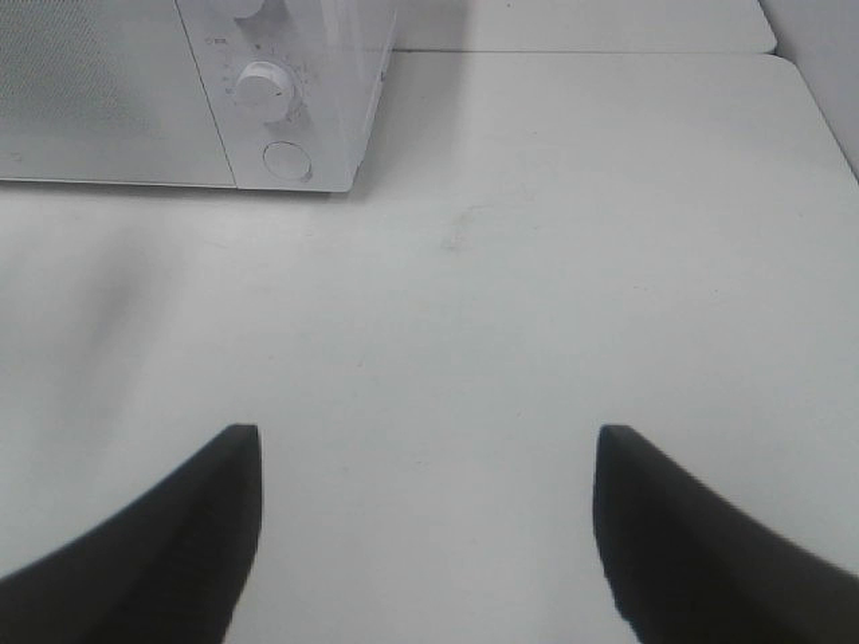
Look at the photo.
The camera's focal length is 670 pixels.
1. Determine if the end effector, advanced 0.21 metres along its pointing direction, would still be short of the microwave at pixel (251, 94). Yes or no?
Yes
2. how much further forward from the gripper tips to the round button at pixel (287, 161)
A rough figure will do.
41 centimetres
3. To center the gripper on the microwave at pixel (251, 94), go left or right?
Left
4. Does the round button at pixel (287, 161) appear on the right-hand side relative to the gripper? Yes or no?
No
